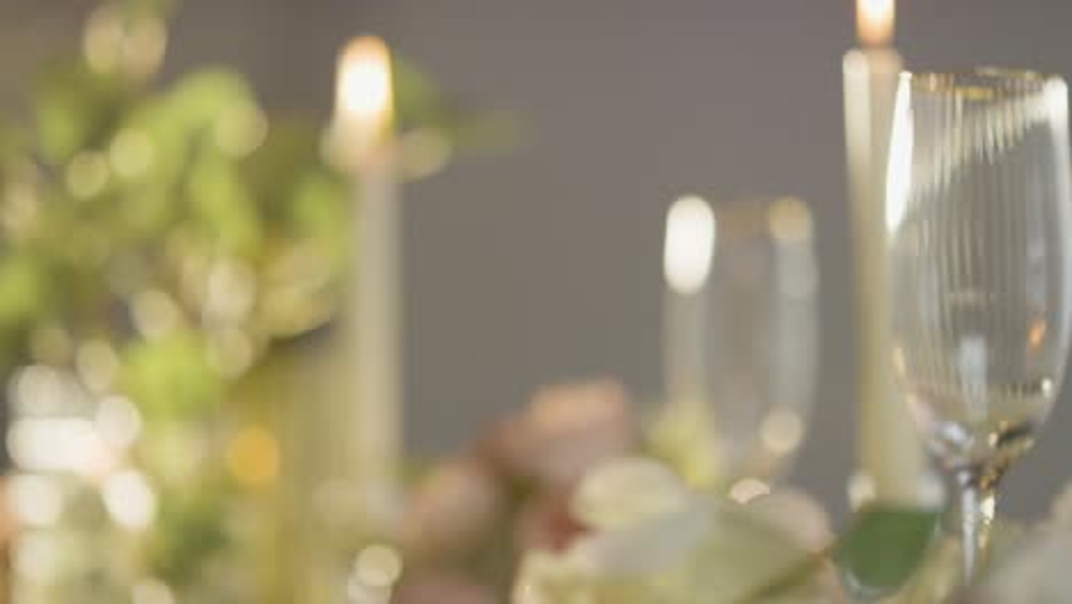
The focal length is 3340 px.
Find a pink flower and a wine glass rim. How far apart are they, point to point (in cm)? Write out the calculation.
Pink flower: at (564, 433), depth: about 149.7 cm
Wine glass rim: at (981, 81), depth: about 106.8 cm
Difference in the image plane: about 18.4 cm
Depth difference = 149.7 - 106.8 = 42.9 cm
Total distance = sqrt(difference in the image plane^2 + depth difference^2) = sqrt(18.4^2 + 42.9^2) = 46.7 cm
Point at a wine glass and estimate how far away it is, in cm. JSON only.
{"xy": [743, 346], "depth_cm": 167.9}
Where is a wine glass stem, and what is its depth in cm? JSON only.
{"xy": [974, 522], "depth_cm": 105.5}
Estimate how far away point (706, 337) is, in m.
1.695
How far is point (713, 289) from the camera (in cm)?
169.0
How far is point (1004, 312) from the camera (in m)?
1.071
